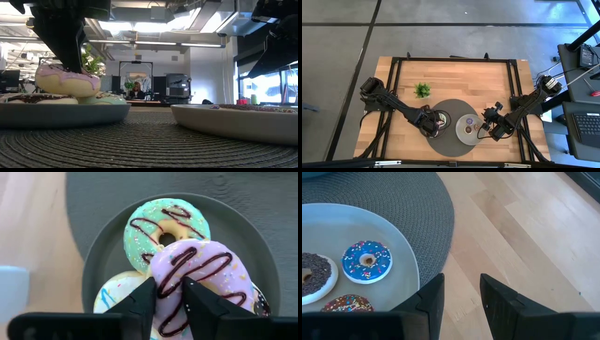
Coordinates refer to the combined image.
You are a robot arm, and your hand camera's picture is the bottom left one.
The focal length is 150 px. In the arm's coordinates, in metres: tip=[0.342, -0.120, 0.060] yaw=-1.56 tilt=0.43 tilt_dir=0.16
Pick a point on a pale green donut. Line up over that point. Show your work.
Pale green donut: pixel (162, 223)
Spot straight below the gripper: (164, 283)
Gap right in the image: about 0.000 m
Gap up in the image: about 0.052 m
Image right, in the arm's axes = (cos(yaw), sin(yaw)) = (cos(-1.56), sin(-1.56)) = (0.011, -1.000)
Image up, in the arm's axes = (-sin(yaw), cos(yaw)) = (1.000, 0.011)
Move = gap right * image right + gap up * image up = 0.000 * (0.011, -1.000) + 0.052 * (1.000, 0.011) = (0.052, 0.001) m
New position = tip + move = (0.342, -0.120) + (0.052, 0.001) = (0.394, -0.119) m
Distance to move = sqrt(0.052^2 + 0.001^2) = 0.052 m
Lined up before the move (within 0.02 m)? 0.052 >= 0.02, so no
